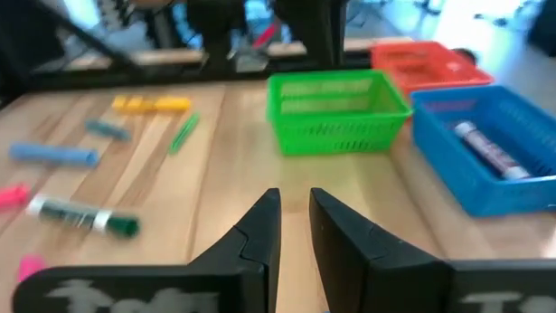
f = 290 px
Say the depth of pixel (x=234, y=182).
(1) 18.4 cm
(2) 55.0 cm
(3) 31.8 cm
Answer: 3
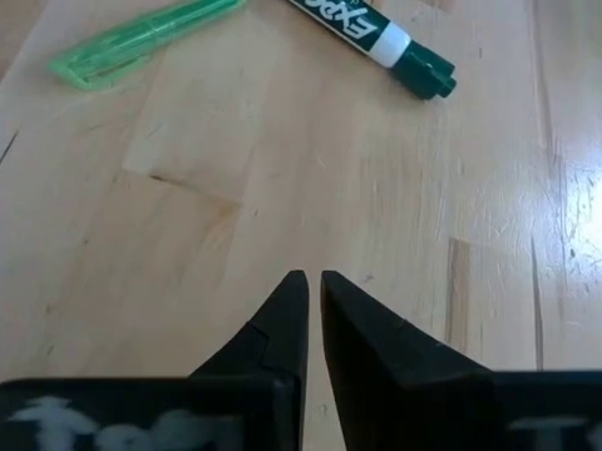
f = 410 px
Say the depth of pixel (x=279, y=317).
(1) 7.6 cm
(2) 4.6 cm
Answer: 1
